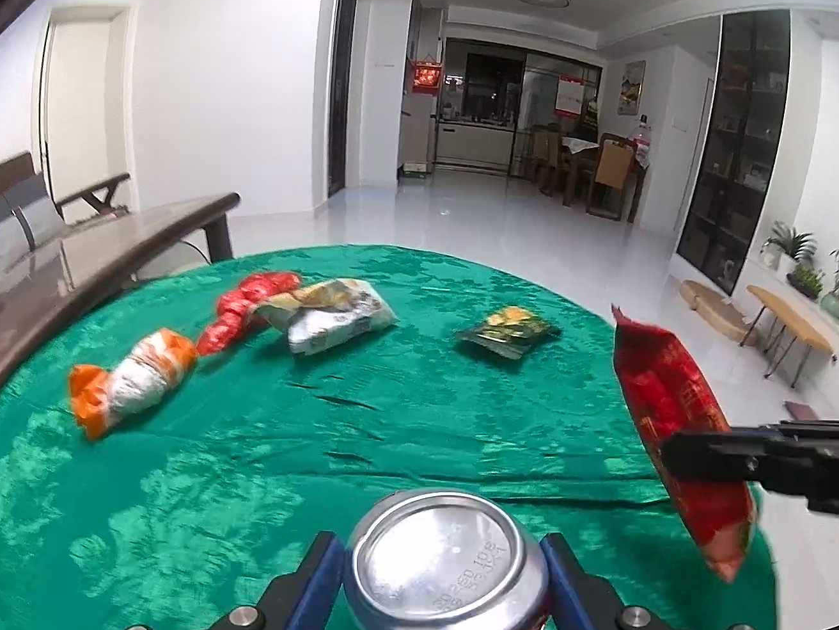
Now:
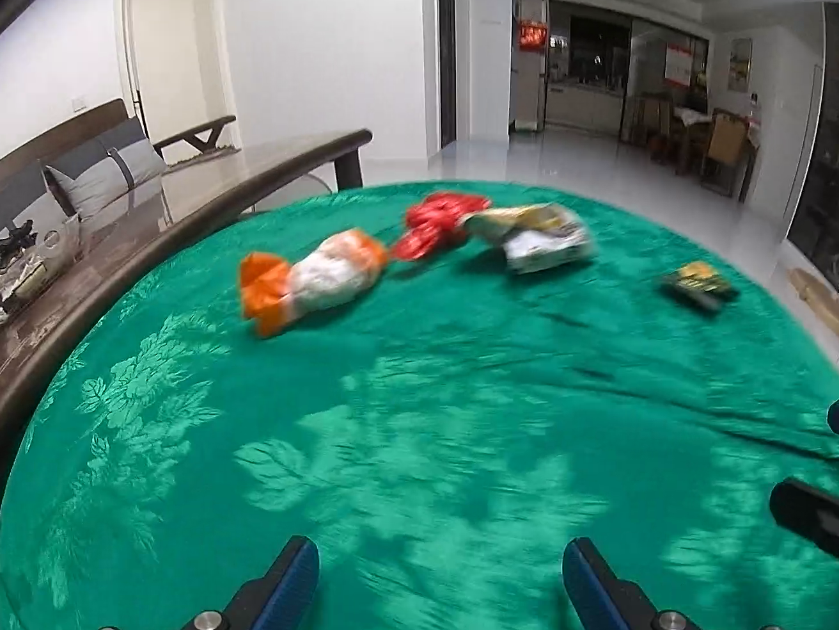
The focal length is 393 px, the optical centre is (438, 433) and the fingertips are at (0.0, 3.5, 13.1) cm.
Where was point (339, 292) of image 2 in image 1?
[145, 397]
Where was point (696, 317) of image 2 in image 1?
[496, 370]
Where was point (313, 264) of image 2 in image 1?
[124, 372]
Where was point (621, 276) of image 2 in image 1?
[419, 338]
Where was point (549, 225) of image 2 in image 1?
[337, 301]
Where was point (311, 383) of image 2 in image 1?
[119, 484]
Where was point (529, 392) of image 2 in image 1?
[281, 483]
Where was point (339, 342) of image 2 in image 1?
[144, 445]
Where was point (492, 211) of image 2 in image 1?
[293, 291]
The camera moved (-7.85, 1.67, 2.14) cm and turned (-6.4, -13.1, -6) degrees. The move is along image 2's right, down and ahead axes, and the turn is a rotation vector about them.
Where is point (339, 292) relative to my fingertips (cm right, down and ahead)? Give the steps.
Match in image 1: (145, 397)
Lens distortion: too large to triangulate
Depth by eye ≈ 21.3 cm
Right of the camera ≈ -5.8 cm
Down from the camera ≈ -8.2 cm
From the fingertips = (right, down, depth) - fingertips = (-5.8, -8.2, 21.3) - (0.0, 3.5, 13.1) = (-5.8, -11.7, 8.2) cm
Would closing now pinch that exact spot? no
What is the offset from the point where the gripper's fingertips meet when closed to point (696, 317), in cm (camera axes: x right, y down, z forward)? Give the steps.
Match in image 1: (496, 370)
Lens distortion: too large to triangulate
Depth by eye ≈ 22.7 cm
Right of the camera ≈ 18.3 cm
Down from the camera ≈ -8.3 cm
From the fingertips = (right, down, depth) - fingertips = (18.3, -8.3, 22.7) - (0.0, 3.5, 13.1) = (18.3, -11.8, 9.6) cm
Would closing now pinch that exact spot? no
